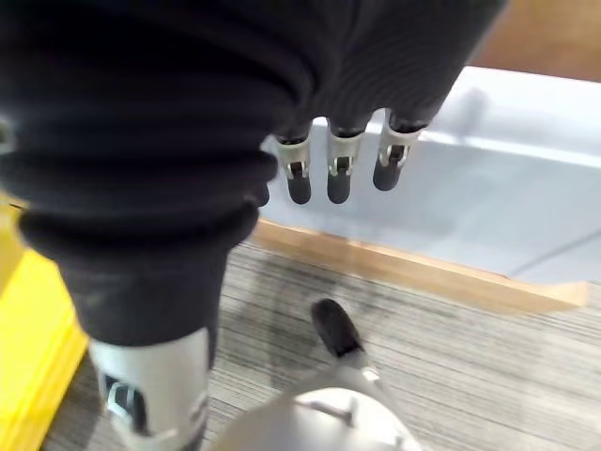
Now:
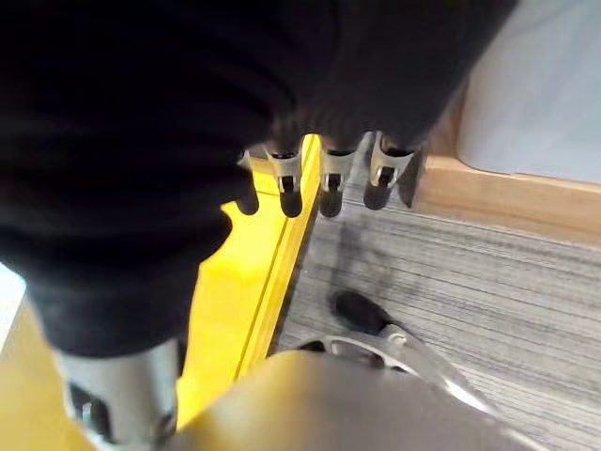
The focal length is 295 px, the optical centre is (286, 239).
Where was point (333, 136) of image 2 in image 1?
on the gripper
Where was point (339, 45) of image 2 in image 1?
on the gripper
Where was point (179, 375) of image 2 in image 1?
on the gripper
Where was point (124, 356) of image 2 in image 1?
on the gripper
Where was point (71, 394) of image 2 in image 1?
on the gripper
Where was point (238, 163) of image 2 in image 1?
on the gripper
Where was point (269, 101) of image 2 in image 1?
on the gripper
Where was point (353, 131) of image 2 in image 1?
on the gripper
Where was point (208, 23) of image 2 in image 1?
on the gripper
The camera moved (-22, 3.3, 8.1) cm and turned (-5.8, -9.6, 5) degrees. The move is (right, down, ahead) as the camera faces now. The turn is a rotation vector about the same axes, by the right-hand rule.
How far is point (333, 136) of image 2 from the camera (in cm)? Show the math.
Same point in image 1: it moves with the camera, so can't triangulate
Depth by eye ~ 11.3 cm
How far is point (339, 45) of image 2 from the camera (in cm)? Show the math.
Same point in image 1: it moves with the camera, so can't triangulate
Depth by eye ~ 6.3 cm
